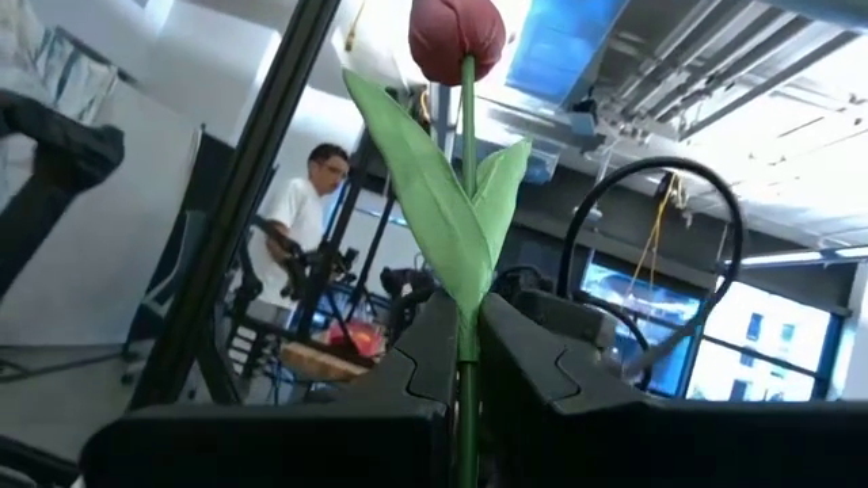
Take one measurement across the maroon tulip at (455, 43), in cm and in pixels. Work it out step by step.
True size ≈ 2.9 cm
Edge pixels: (410, 43), (505, 43)
Apparent size = 505 − 410 = 95 px
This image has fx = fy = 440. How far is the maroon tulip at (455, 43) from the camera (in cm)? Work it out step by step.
Distance = focal length × true size ÷ apparent size = 440 × 2.9 ÷ 95 = 13.4 cm
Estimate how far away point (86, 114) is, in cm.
253.6
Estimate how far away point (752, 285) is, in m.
4.382
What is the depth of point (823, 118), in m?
2.897
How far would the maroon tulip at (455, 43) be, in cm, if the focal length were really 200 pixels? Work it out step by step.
Distance = focal length × true size ÷ apparent size = 200 × 2.9 ÷ 95 = 6.1 cm
